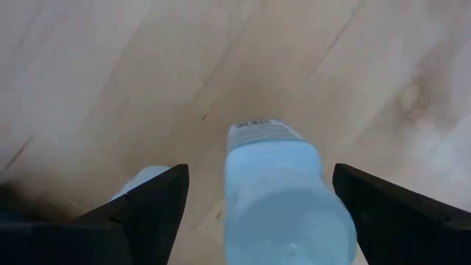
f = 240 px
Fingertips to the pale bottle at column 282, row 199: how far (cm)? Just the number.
4.6
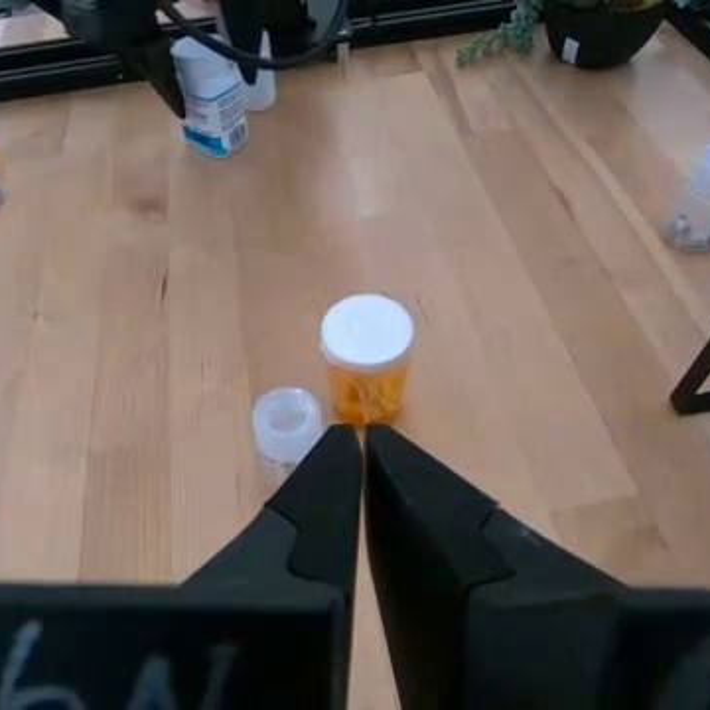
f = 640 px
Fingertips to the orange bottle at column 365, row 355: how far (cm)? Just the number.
19.6
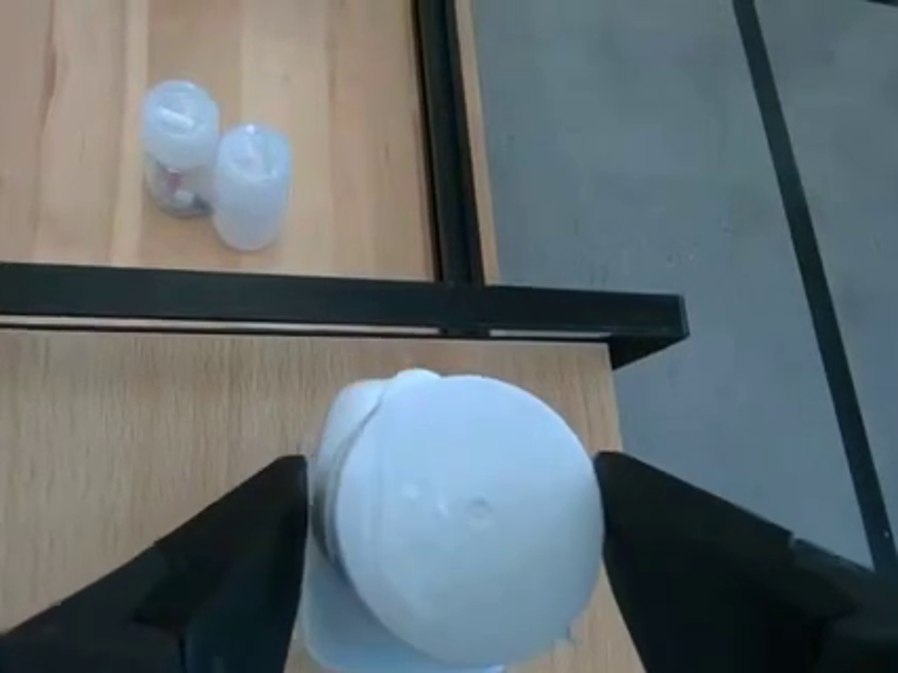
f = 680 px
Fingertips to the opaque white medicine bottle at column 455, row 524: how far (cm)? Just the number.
2.1
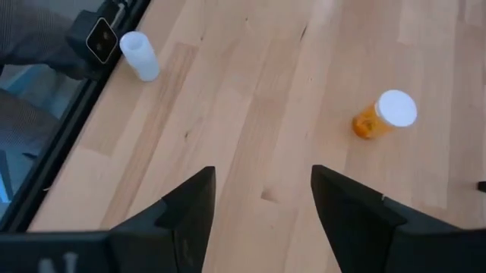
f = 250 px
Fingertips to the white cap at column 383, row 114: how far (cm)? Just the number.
22.2
